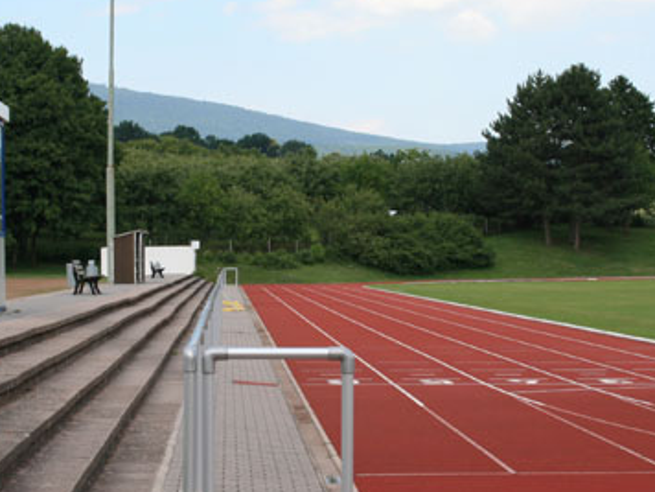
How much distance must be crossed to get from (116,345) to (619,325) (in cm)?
1294

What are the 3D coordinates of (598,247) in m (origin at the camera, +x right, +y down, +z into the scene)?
(19.97, 0.15, 72.50)

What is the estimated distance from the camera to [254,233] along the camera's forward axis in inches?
2477

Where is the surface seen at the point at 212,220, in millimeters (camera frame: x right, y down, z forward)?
(-7457, -1660, 63794)

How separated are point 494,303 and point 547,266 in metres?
36.0

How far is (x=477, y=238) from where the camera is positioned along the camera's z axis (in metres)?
68.0

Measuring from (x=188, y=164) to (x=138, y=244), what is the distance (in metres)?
43.8

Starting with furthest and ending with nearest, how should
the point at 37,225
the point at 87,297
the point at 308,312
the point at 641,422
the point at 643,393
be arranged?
the point at 37,225 > the point at 308,312 > the point at 87,297 > the point at 643,393 > the point at 641,422

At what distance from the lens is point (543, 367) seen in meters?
14.7

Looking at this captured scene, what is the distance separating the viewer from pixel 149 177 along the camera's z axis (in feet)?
212

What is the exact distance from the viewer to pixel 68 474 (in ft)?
19.4

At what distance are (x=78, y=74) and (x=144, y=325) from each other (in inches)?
1675

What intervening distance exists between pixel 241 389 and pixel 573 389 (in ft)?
13.6

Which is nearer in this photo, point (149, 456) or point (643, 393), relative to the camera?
point (149, 456)

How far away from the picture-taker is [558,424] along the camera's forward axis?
9829 mm

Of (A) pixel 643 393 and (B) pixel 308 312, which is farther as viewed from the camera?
(B) pixel 308 312

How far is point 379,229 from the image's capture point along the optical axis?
6696cm

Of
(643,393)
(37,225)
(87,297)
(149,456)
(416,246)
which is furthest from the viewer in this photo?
(416,246)

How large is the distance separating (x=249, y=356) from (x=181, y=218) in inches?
2379

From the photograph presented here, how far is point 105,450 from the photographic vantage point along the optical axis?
715cm

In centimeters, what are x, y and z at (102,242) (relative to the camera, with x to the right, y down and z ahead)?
(-1433, -23, 6247)

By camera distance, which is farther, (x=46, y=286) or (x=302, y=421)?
(x=46, y=286)

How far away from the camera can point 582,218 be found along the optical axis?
7018cm
